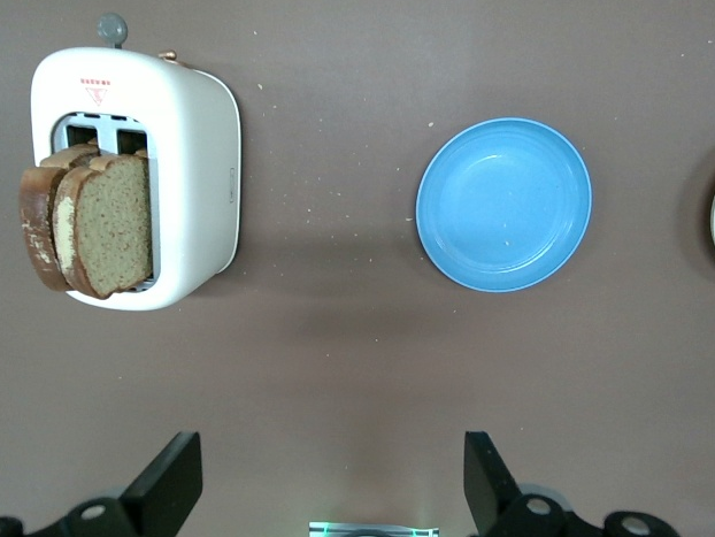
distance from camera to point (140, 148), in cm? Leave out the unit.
39.6
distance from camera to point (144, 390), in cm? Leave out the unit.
61.1
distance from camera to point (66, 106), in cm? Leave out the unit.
35.6
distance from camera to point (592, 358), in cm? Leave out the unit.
57.2
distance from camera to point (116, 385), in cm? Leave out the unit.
61.0
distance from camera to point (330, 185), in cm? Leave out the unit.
52.4
